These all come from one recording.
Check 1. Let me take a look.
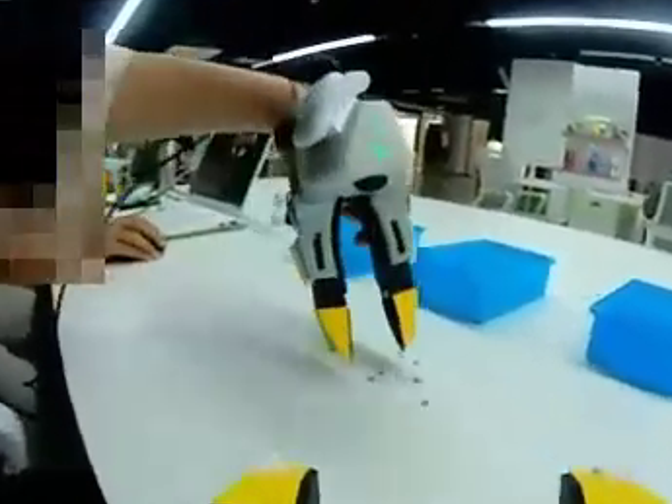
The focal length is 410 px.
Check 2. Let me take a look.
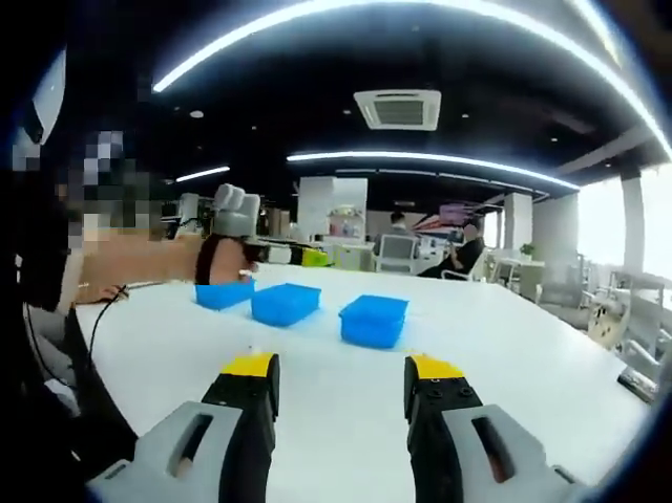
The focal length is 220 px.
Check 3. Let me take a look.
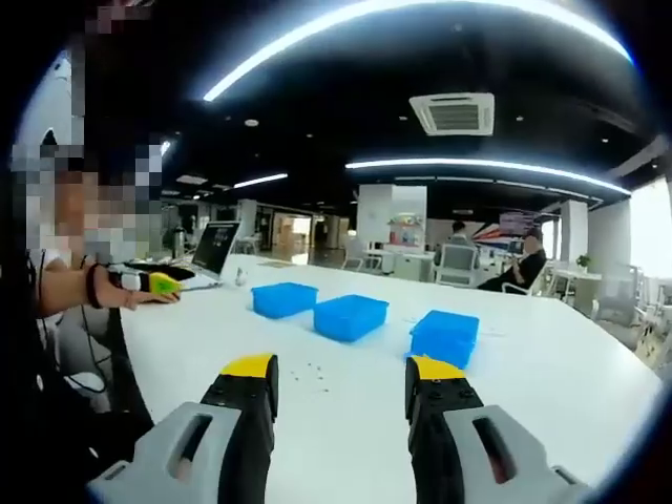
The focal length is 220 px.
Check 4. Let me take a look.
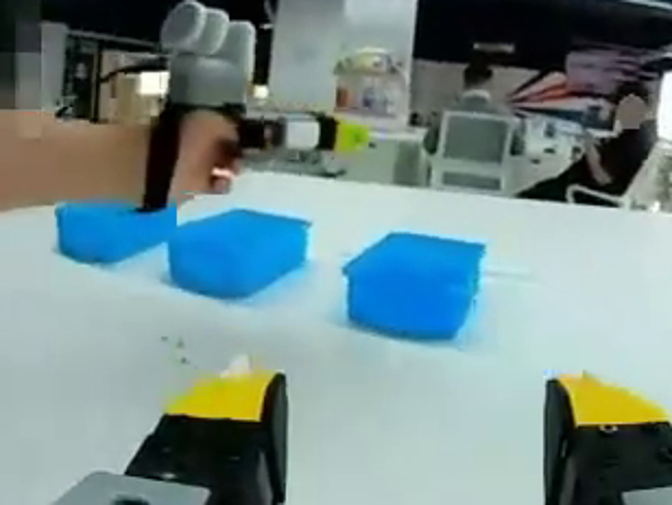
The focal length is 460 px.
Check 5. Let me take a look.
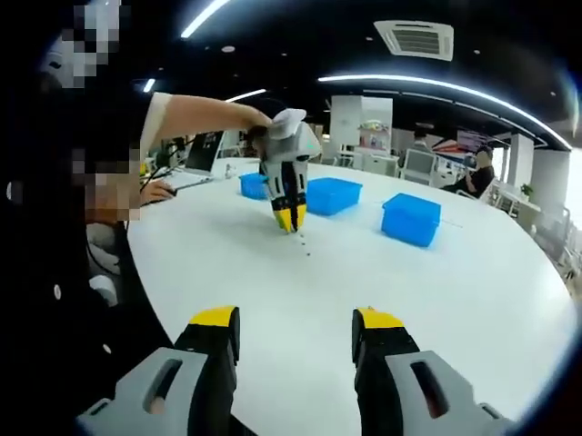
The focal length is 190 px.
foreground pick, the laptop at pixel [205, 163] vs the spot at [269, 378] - The spot at [269, 378]
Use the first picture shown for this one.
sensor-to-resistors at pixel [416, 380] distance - 30.7 cm
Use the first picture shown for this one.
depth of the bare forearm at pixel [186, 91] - 29.2 cm
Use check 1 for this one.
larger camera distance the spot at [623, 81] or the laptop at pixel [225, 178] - The spot at [623, 81]
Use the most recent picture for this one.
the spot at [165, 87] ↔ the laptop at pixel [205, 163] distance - 443.4 cm
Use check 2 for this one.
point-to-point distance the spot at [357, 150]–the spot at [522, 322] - 378.6 cm
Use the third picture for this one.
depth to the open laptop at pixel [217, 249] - 80.2 cm
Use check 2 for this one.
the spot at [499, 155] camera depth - 283.7 cm
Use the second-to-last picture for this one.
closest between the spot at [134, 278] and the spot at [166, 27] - The spot at [166, 27]
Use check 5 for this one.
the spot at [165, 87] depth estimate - 290.7 cm
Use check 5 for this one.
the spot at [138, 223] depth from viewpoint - 35.9 cm
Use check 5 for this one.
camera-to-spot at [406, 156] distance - 220.3 cm
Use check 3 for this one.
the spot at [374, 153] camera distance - 361.1 cm
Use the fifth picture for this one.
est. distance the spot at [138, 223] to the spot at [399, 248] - 57.9 cm
